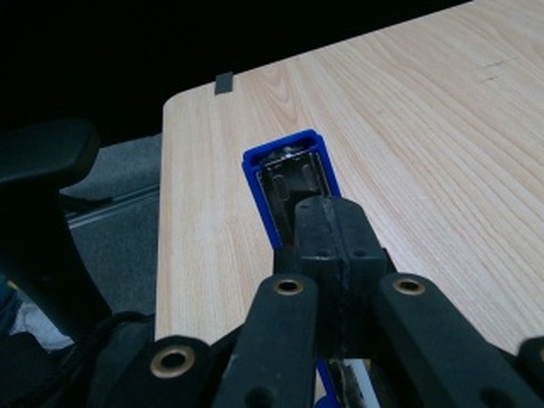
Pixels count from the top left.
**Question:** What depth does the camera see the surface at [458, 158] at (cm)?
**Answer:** 25.0cm

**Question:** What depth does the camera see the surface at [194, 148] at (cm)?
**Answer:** 34.6cm

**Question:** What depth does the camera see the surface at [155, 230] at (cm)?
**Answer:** 124.7cm

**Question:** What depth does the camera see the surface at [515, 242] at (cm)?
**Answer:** 19.4cm

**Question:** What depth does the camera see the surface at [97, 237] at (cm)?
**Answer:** 128.6cm

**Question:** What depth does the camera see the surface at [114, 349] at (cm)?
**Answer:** 32.8cm

